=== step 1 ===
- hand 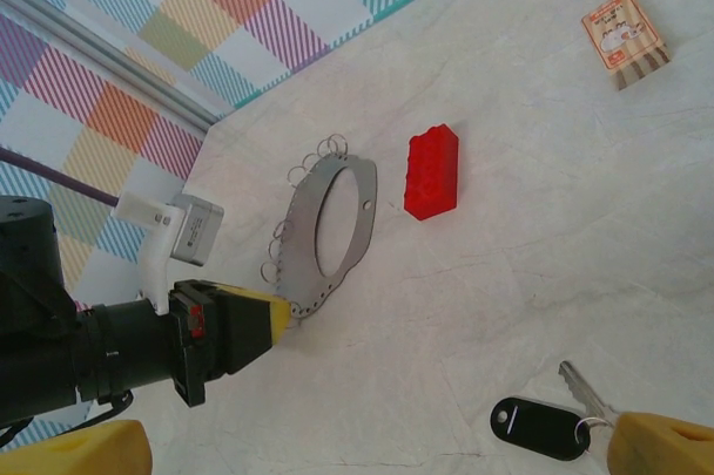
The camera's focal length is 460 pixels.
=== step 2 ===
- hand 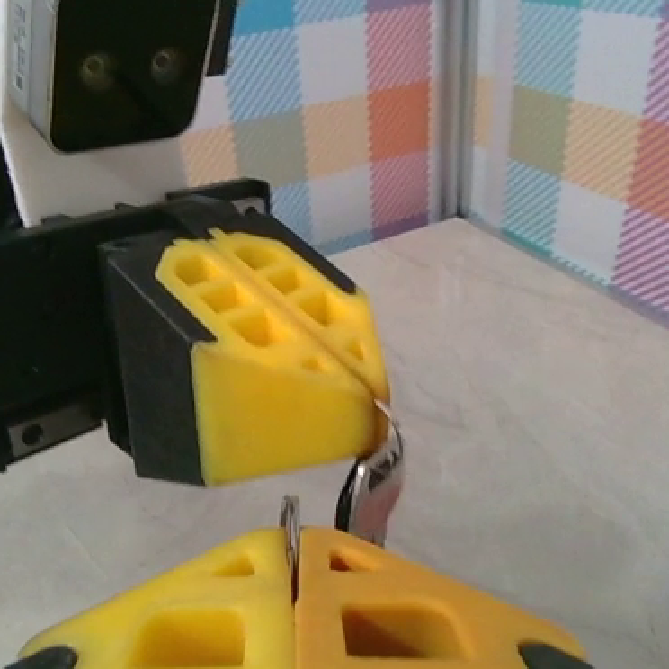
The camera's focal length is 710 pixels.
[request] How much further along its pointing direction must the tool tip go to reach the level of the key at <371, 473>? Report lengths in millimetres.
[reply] 48 mm more.
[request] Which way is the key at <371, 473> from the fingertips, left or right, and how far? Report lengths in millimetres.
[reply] Close to 17 mm right.
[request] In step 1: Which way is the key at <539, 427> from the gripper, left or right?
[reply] It's right for the key at <539, 427>.
